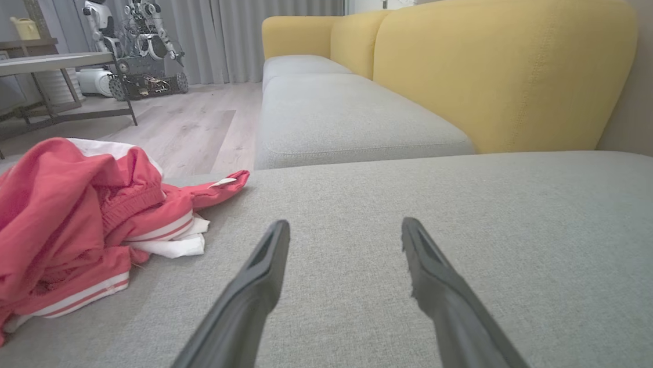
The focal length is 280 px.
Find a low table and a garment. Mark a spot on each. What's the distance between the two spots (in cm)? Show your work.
Low table: pixel (42, 63), depth ≈ 137.6 cm
Garment: pixel (71, 225), depth ≈ 21.3 cm
Difference across the image ≈ 154.7 cm
Depth difference = 137.6 - 21.3 = 116.3 cm
Total distance = √(difference across the image² + depth difference²) = √(154.7² + 116.3²) = 193.5 cm
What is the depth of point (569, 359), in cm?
20.0
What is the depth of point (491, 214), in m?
0.34
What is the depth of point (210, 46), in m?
3.24
